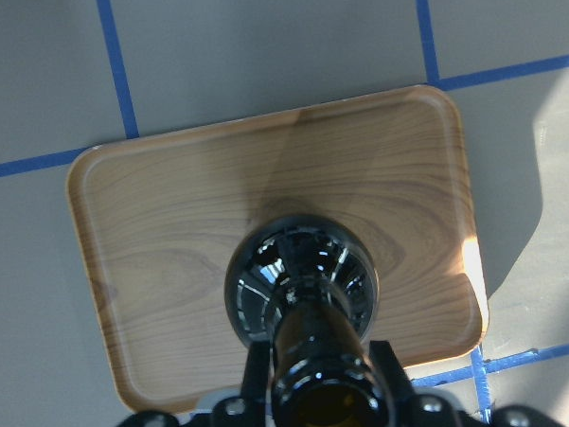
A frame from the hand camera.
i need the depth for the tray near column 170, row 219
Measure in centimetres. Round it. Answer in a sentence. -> The tray near column 170, row 219 is at a depth of 35 centimeters.
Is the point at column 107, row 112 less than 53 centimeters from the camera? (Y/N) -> Y
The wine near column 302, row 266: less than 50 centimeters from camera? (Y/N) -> Y
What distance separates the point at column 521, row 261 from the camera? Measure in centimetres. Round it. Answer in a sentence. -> The point at column 521, row 261 lies at roughly 37 centimeters from the camera.
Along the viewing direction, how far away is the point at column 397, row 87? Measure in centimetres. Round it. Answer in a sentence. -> The point at column 397, row 87 has a depth from the camera of 35 centimeters.
